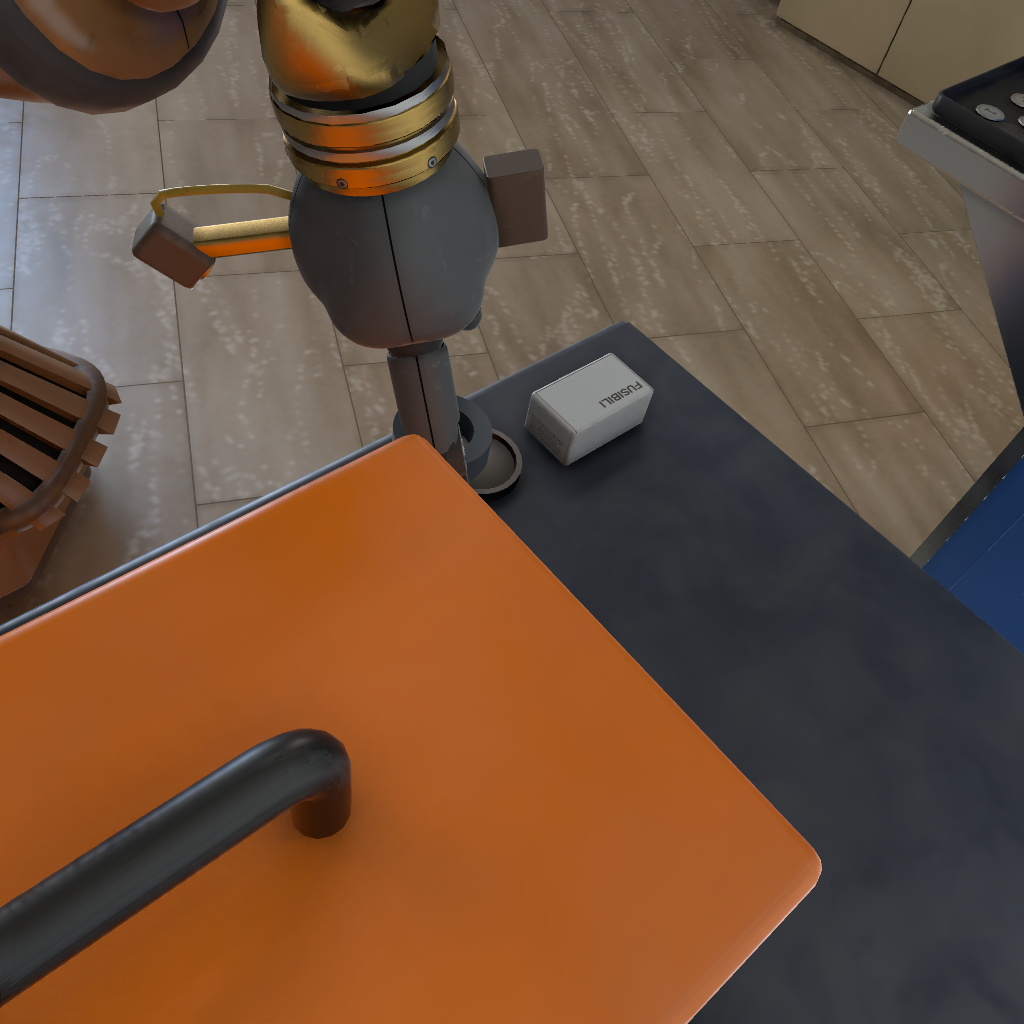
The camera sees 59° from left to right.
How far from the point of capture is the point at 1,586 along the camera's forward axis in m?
1.264

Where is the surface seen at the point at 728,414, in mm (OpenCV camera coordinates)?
(129, -58, 535)

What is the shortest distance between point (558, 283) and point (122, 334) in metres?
0.923

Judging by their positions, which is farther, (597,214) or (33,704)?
(597,214)

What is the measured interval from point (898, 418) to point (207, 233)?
1837 mm

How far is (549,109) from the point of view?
248.3 centimetres

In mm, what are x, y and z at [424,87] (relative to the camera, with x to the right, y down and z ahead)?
(-28, -133, 282)

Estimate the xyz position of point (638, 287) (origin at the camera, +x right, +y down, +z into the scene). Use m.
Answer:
(0.290, -0.515, 2.058)

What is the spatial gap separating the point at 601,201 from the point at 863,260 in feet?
2.213

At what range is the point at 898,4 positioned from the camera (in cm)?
269.3

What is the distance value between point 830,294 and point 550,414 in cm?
188.4

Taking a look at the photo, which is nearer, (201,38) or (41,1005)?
(41,1005)

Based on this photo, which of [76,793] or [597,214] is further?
[597,214]

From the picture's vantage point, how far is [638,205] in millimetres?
2260

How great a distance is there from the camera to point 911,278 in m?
2.234

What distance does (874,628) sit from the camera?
45.5cm

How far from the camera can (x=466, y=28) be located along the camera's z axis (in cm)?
270.5

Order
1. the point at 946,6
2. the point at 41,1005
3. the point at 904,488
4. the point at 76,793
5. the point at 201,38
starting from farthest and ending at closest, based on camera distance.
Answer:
the point at 946,6
the point at 904,488
the point at 201,38
the point at 76,793
the point at 41,1005

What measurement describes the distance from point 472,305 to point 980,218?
0.584 meters

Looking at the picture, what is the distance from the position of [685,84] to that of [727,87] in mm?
134

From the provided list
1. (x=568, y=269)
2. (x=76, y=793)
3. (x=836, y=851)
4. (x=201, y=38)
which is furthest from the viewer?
(x=568, y=269)

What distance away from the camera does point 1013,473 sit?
77.2cm

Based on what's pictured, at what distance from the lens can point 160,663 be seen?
8.70 inches
